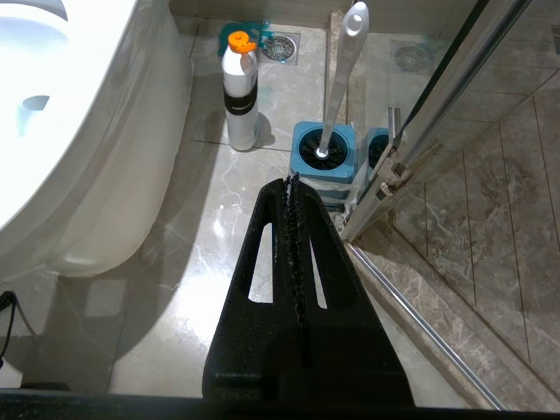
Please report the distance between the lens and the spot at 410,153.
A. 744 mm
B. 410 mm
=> B.
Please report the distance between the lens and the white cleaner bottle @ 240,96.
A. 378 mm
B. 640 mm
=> B.
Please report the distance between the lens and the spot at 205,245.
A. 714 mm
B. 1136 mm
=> A.
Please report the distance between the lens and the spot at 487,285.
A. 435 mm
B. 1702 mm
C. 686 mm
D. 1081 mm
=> C.
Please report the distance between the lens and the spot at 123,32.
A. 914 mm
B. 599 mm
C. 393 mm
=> C.
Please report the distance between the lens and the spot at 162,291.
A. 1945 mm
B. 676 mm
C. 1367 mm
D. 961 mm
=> B.
